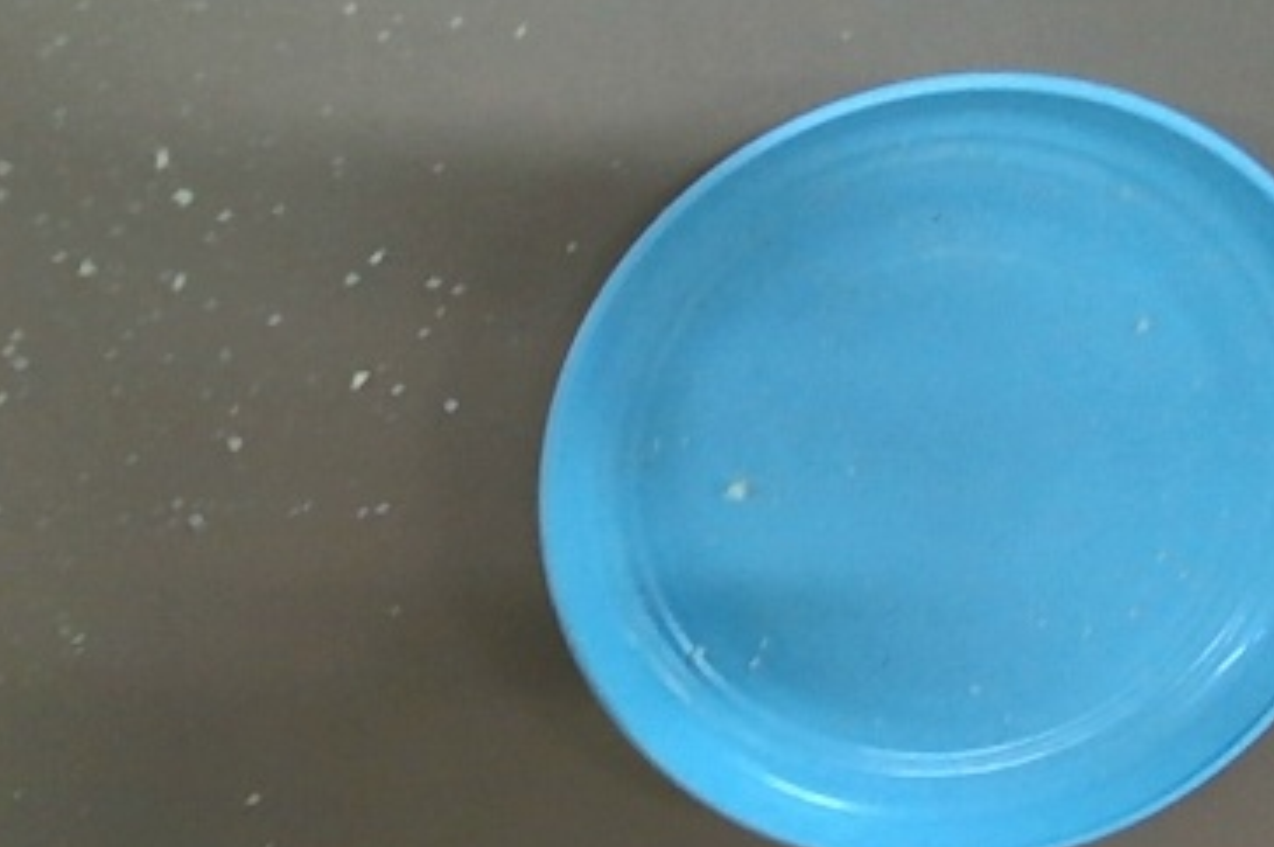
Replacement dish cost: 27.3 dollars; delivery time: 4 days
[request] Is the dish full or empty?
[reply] It is empty apart from a few small specks.
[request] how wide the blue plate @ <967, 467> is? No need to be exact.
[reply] From the image, the width of the blue plate @ <967, 467> is estimated at 195 mm.
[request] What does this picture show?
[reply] It shows a round blue dish on a grey-brown surface scattered with small pale crumbs or flecks.
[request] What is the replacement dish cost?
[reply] 27.3 dollars
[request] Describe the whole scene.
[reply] A shiny blue dish with a raised rim sits on the right, partly cut off by the edge of the photo. The surface around it is a dull grey-brown, and many small whitish bits are scattered on it, mostly on the left. A few similar bits are inside the dish.
